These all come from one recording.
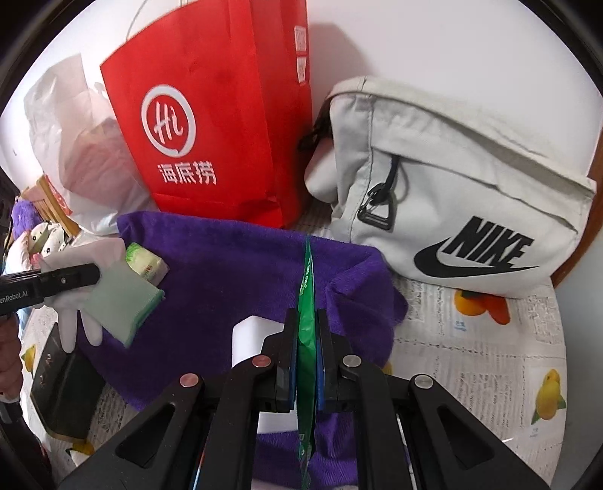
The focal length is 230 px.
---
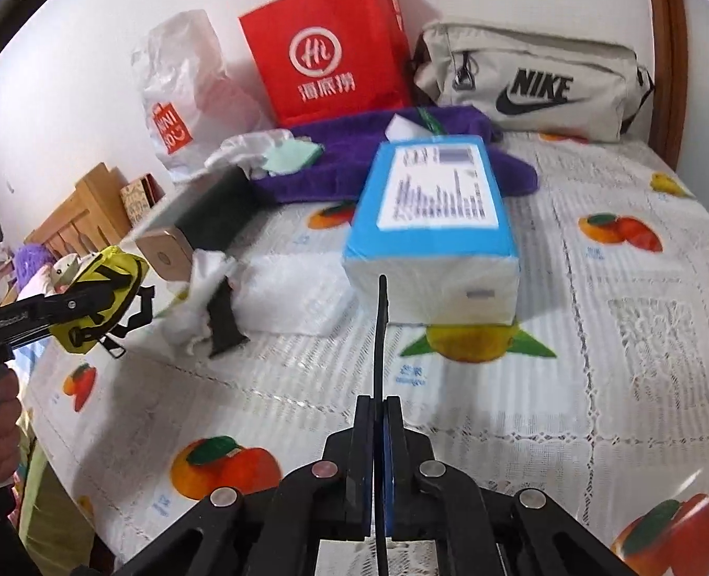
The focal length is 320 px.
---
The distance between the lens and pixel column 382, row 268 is 0.161 meters.
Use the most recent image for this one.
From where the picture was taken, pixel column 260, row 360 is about 0.200 meters away.
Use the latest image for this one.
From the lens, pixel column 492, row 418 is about 0.135 meters away.
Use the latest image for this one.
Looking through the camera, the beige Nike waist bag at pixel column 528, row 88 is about 0.330 meters away.
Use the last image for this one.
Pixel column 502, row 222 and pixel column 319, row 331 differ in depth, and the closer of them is pixel column 502, row 222.
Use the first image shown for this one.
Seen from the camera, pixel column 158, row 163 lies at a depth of 0.225 meters.
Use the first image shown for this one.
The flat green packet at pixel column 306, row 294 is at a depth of 0.124 meters.
